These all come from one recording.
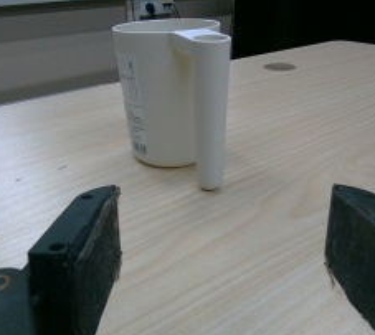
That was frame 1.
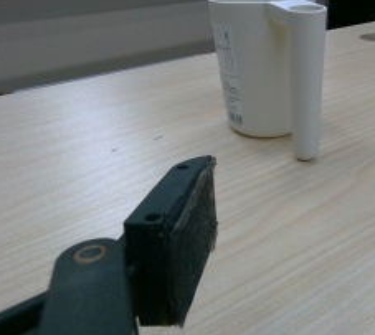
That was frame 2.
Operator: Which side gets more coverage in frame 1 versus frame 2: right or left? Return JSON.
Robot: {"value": "right"}
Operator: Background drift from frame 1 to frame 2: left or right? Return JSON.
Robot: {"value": "right"}
